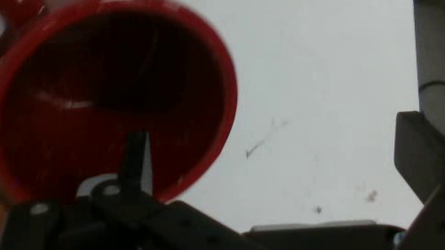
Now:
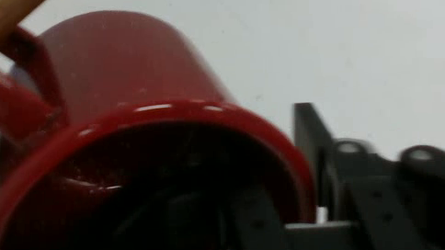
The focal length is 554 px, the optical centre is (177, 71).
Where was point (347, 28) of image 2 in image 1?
[282, 5]
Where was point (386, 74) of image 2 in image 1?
[314, 45]
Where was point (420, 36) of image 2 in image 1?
[344, 14]
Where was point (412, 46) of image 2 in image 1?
[337, 22]
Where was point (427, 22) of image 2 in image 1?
[351, 2]
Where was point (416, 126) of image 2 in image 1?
[337, 87]
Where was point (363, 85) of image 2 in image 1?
[294, 53]
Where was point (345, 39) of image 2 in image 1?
[281, 15]
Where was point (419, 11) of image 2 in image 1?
out of view
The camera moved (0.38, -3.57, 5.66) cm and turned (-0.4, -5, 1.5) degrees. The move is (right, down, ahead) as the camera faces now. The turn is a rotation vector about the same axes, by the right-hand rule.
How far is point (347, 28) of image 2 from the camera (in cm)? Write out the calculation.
Same point in image 1: (282, 5)
Lens distortion: small
With the camera's turn undone = (282, 5) rotated by (0.4, 5, -1.5) degrees = (331, -4)
Shift in y = -4 - 28 = -32 px
Pixels from centre = -4 - 71 = -75 px
Depth = (focal length × move down - pixels from centre × move ahead) / shift = (554 × (-3.57) - (-75) × 5.66) / (-32) = (-1977.78 - (-424.5)) / (-32) = -1553.28 / (-32) = 48.5 cm
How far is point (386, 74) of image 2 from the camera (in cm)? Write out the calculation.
Same point in image 1: (314, 45)
Lens distortion: small
With the camera's turn undone = (314, 45) rotated by (0.4, 5, -1.5) degrees = (366, 36)
Shift in y = 36 - 74 = -38 px
Pixels from centre = 36 - 71 = -35 px
Depth = (focal length × move down - pixels from centre × move ahead) / shift = (554 × (-3.57) - (-35) × 5.66) / (-38) = (-1977.78 - (-198.1)) / (-38) = -1779.68 / (-38) = 46.8 cm
